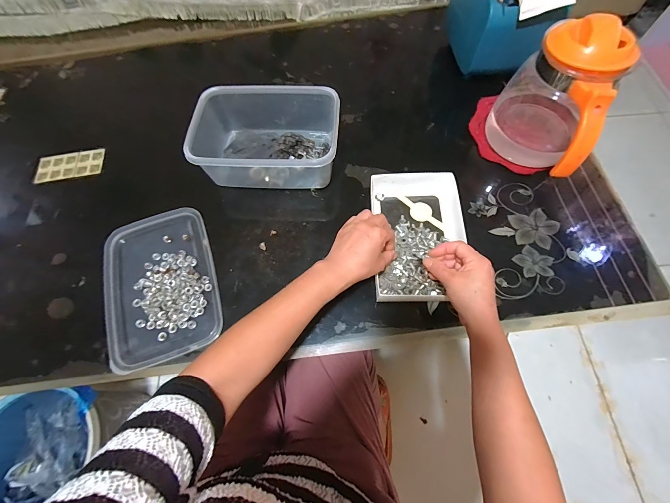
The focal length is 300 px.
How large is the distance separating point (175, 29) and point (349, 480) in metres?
1.39

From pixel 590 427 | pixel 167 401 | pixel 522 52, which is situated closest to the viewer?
pixel 167 401

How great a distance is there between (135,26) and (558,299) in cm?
144.2

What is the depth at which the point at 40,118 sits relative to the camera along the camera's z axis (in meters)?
0.62

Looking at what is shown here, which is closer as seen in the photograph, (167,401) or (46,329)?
(167,401)

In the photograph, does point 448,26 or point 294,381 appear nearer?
point 294,381

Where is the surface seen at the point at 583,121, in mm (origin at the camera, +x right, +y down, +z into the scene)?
(325, -170, 390)

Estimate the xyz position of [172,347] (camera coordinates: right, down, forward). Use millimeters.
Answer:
(-238, 140, 436)

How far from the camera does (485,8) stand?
0.49 metres

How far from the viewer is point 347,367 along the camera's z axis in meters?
0.47

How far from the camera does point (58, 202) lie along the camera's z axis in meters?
0.54

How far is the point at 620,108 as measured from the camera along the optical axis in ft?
3.73

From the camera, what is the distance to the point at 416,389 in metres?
0.80

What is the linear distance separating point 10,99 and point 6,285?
1.488 ft

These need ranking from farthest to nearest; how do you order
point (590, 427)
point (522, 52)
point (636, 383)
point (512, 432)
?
point (636, 383)
point (590, 427)
point (522, 52)
point (512, 432)

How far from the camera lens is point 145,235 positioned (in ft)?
1.66

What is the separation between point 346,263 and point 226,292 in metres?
0.21

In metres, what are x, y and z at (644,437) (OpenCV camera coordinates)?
(0.794, 0.475, 0.764)

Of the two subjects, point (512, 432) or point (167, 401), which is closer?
point (167, 401)

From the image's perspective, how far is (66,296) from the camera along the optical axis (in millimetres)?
467

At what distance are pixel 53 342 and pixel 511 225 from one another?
730mm

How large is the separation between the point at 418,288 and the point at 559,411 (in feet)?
2.13

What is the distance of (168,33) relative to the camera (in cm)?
105.8
